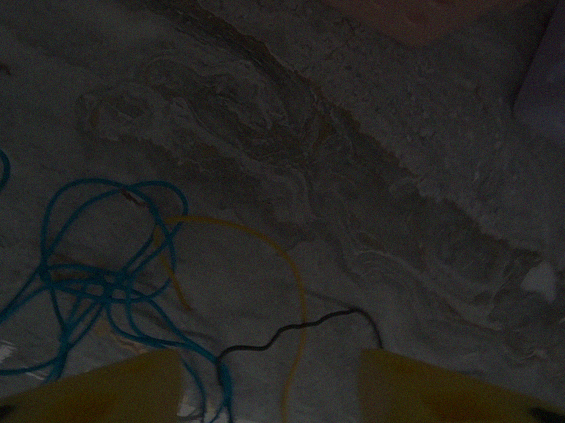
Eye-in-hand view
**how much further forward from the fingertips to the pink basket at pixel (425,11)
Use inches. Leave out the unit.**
3.5

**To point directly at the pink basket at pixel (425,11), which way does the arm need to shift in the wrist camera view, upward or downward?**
up

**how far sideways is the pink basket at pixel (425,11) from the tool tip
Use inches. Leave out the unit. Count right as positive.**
+2.2

